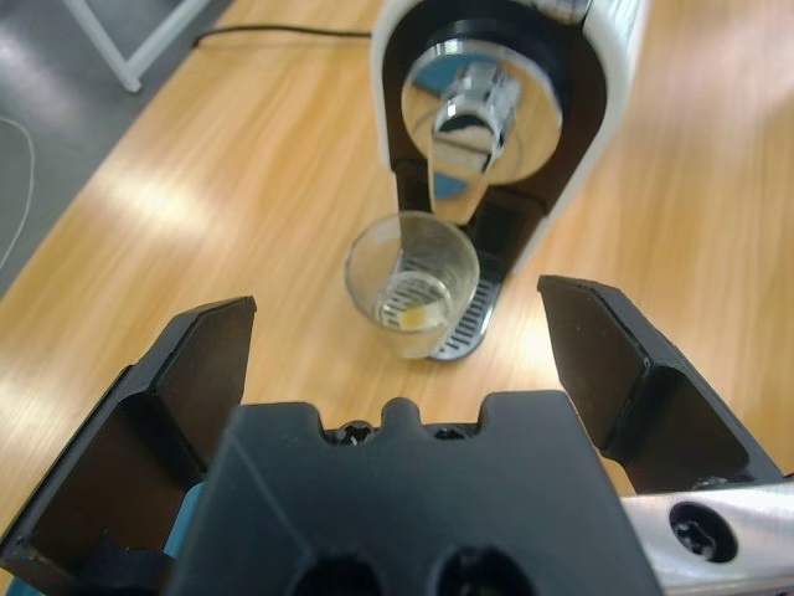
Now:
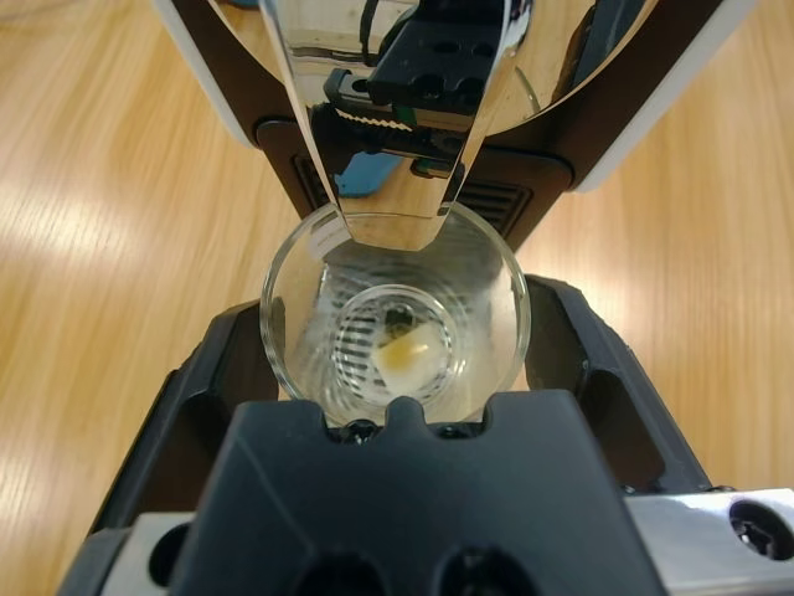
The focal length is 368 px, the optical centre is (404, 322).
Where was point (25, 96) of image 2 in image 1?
[221, 103]
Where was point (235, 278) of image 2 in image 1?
[339, 247]
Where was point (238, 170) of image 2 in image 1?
[354, 180]
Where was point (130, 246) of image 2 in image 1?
[278, 215]
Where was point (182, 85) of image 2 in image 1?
[328, 118]
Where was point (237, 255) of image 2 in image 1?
[343, 233]
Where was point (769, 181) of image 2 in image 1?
[740, 250]
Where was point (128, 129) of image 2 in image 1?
[288, 141]
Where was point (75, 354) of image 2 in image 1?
[231, 274]
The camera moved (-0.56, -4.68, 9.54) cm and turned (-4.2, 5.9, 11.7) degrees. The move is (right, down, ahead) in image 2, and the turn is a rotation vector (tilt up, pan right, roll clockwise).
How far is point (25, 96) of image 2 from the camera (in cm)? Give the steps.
Same point in image 1: (221, 103)
Lens distortion: too large to triangulate
Depth by eye ≈ 24.1 cm
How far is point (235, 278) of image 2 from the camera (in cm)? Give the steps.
Same point in image 1: (339, 247)
Lens distortion: small
Corrected for the turn = (339, 247) rotated by (4.2, -5.9, -11.7) degrees = (280, 236)
Disparity in x = 280 − 235 = 45 px
Pixels from centre = 280 − 404 = -124 px
Depth = (focal length × move right − pixels from centre × move ahead) / disparity = (368 × (-0.56) − (-124) × 9.54) / 45 = (-206.08 − (-1182.96)) / 45 = 976.88 / 45 = 21.7 cm
